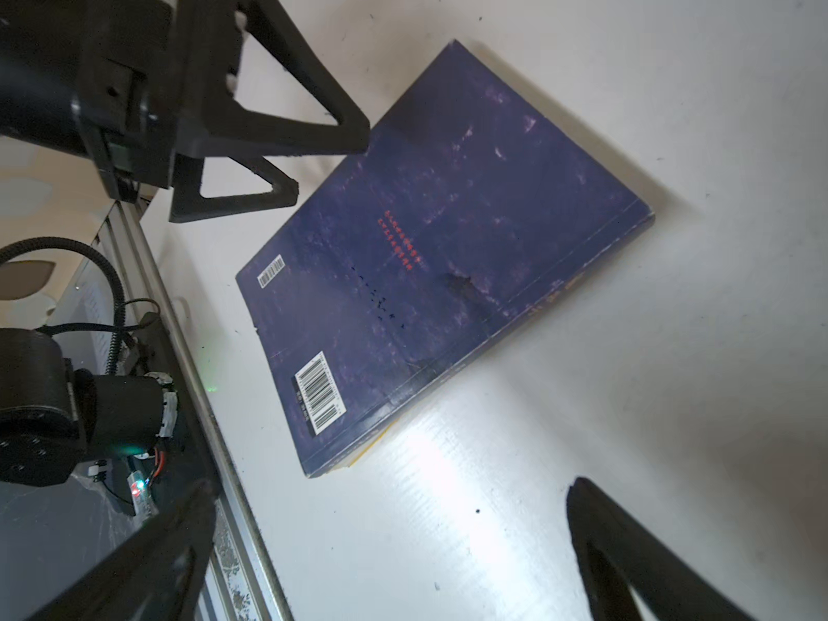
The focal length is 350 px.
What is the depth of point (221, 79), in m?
0.130
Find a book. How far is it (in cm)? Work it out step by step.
Location: (448, 229)
Edges: (267, 356), (557, 128)
Size in the image = √((557 − 267)² + (356 − 128)²) = 369 px
Actual size ≈ 20.2 cm
Distance from the camera = focal length × actual size ÷ size in the image = 350 × 20.2 ÷ 369 = 19.2 cm
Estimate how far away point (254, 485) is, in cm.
25.9
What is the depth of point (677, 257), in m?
0.156
